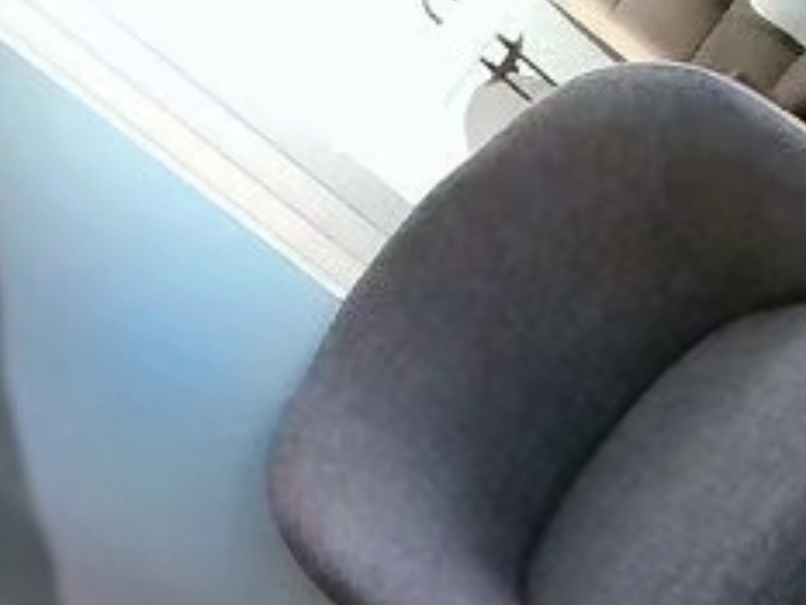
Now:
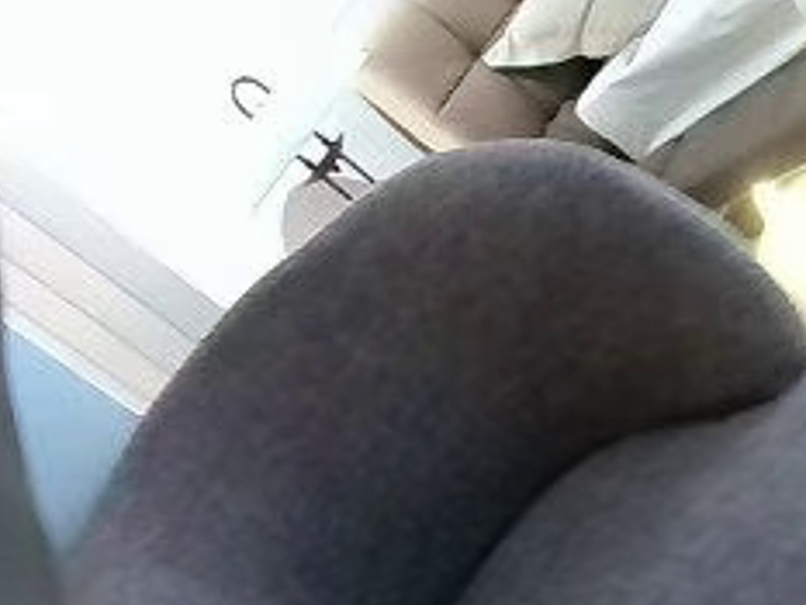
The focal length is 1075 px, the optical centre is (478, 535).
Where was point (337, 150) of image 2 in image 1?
[517, 51]
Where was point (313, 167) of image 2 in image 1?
[494, 69]
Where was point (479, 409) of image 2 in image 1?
[614, 295]
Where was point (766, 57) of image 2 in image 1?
out of view
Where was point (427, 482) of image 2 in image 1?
[568, 357]
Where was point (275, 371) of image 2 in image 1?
[447, 263]
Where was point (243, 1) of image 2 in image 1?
out of view
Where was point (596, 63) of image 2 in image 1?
out of view
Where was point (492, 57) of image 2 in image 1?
out of view
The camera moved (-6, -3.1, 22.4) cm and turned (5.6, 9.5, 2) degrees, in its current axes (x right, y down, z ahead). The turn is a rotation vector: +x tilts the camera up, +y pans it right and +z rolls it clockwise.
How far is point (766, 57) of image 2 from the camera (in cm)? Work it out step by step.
Same point in image 1: out of view, so can't triangulate
Depth by eye ~ 169.5 cm
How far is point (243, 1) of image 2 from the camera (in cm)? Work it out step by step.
Same point in image 1: out of view, so can't triangulate
Depth by eye ~ 193.2 cm
